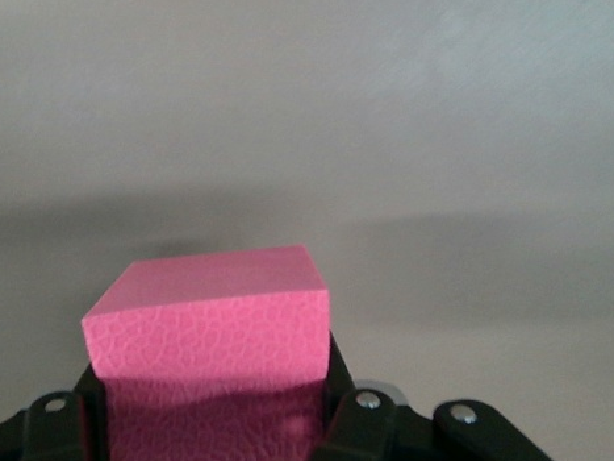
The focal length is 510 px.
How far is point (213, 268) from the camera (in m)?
0.155
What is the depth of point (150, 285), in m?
0.142
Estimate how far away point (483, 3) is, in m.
0.286
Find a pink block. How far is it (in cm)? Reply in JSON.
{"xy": [207, 347], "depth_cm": 12.0}
